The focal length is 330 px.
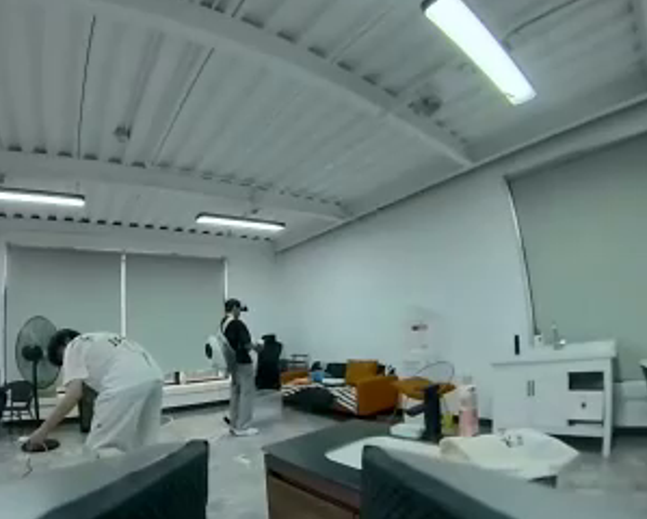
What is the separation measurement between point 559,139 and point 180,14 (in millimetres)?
3278

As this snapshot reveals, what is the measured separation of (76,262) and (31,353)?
1.757 meters

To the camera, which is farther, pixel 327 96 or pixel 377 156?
pixel 377 156

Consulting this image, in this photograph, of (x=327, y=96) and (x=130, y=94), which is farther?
(x=327, y=96)

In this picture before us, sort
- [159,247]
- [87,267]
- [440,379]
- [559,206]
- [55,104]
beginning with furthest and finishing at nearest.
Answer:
[159,247] > [87,267] > [440,379] > [559,206] > [55,104]

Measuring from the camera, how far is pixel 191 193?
3.278 m

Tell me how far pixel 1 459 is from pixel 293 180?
14.058ft

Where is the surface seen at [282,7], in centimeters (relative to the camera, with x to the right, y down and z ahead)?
(-18.8, -141.3, 160.0)

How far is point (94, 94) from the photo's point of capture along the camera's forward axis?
187.5 centimetres

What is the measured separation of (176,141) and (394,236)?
2.788 m

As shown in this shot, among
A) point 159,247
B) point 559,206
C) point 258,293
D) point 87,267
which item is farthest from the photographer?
point 258,293

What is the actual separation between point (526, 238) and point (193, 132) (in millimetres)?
3276

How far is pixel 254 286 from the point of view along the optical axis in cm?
559.2

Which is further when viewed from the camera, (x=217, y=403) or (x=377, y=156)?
(x=217, y=403)

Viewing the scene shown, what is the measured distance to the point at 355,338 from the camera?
176.60 inches

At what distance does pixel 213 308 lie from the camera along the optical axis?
16.996ft

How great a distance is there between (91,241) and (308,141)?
349.7 cm

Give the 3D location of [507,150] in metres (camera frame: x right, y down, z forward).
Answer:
(1.777, -1.062, 2.970)

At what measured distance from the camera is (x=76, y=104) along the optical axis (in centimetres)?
191.8

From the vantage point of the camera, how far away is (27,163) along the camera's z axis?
2.196m

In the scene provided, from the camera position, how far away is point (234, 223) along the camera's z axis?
3.792 metres

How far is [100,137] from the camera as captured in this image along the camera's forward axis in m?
2.326

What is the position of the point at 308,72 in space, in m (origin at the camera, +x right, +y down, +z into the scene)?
(-0.069, -1.143, 1.880)
